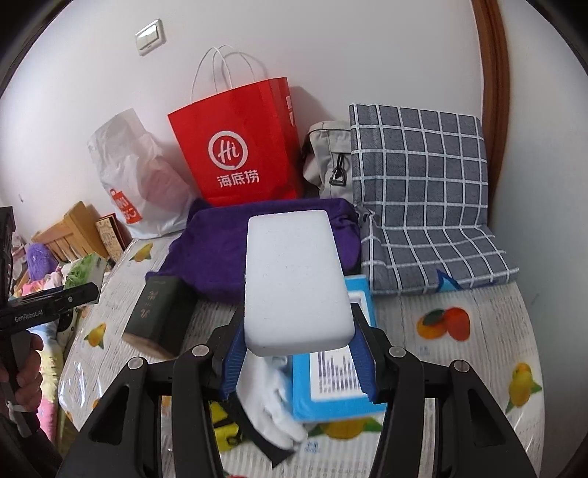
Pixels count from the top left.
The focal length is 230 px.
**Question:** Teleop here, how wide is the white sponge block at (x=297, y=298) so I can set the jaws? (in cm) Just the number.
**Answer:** 4.6

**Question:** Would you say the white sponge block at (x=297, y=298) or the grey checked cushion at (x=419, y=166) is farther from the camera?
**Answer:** grey checked cushion

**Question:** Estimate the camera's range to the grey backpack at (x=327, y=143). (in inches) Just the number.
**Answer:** 15.2

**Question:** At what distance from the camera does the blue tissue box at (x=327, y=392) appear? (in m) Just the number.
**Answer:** 0.174

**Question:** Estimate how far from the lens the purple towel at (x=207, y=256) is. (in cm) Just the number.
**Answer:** 41.3

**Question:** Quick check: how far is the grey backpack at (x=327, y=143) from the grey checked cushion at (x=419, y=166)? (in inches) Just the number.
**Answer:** 6.8

